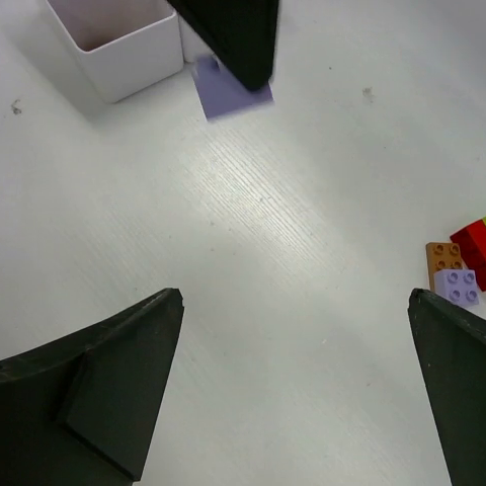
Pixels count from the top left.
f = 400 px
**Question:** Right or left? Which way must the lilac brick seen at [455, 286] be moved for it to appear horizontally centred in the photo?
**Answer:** left

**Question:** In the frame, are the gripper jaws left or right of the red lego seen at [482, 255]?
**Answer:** left

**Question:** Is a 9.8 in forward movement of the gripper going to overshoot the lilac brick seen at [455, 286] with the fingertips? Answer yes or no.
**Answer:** yes

